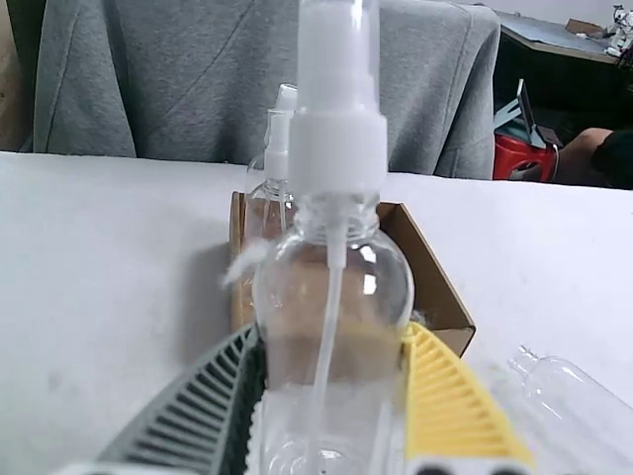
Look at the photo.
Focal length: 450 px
**What's the camera's distance to the bottle near column 331, row 298 in meters? Just the number.**
0.101

**Please compare the cardboard box near column 435, row 287 and the surface at column 399, row 346 and say which is nearer to the camera.**
surface at column 399, row 346

**How far would I have to move to get from the cardboard box near column 435, row 287 to the bottle near column 331, row 298 in a straight line in meters? Just the number.**
0.234

**What's the distance to the surface at column 591, row 217 from the camera position in meters? Just the number.**
0.573

